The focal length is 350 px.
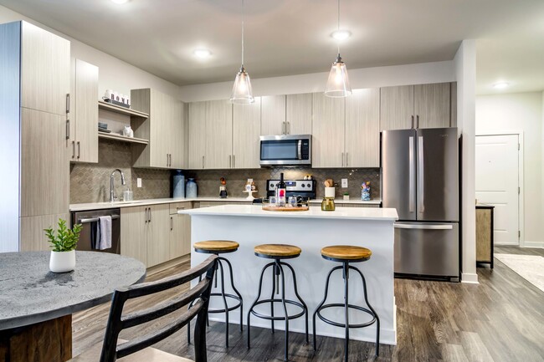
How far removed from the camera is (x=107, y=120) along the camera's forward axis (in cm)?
425

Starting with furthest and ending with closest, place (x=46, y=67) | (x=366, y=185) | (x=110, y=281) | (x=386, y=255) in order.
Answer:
1. (x=366, y=185)
2. (x=46, y=67)
3. (x=386, y=255)
4. (x=110, y=281)

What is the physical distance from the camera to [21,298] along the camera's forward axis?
1.02 metres

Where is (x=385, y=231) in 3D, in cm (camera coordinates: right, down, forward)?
(83, 37, 252)

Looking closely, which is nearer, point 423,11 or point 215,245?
point 215,245

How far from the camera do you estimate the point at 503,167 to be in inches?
246

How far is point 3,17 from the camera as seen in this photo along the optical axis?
3.15 m

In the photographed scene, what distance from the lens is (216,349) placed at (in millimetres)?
2357

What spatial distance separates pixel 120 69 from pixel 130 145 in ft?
3.27

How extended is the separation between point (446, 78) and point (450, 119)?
2.21 feet

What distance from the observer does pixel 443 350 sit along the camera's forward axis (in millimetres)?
2336

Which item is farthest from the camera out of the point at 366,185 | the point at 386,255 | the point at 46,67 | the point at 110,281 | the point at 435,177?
the point at 366,185

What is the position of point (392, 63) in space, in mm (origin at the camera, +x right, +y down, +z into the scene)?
(1666, -1614, 4777)

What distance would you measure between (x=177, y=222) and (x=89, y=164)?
1.32m

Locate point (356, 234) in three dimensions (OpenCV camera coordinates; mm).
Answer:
(633, 399, 2586)

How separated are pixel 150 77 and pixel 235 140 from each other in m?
1.57

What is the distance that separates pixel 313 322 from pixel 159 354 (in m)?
1.41

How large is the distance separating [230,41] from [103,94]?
67.2 inches

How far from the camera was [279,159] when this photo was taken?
16.1ft

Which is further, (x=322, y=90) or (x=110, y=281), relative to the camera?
(x=322, y=90)

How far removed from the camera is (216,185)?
18.7 feet

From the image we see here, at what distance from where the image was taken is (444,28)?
363 cm

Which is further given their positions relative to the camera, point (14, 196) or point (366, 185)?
point (366, 185)
